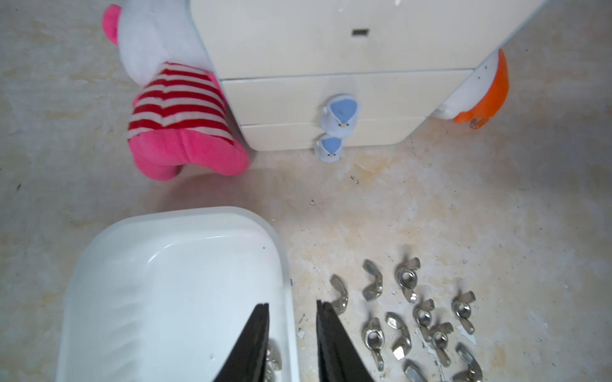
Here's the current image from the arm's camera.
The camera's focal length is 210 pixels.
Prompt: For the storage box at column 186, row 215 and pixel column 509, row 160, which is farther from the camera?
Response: Pixel column 509, row 160.

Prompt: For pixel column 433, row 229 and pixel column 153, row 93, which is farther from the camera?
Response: Pixel column 433, row 229.

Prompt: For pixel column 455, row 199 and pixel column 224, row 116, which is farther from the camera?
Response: Pixel column 455, row 199.

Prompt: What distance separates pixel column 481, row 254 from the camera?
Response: 8.7 in.

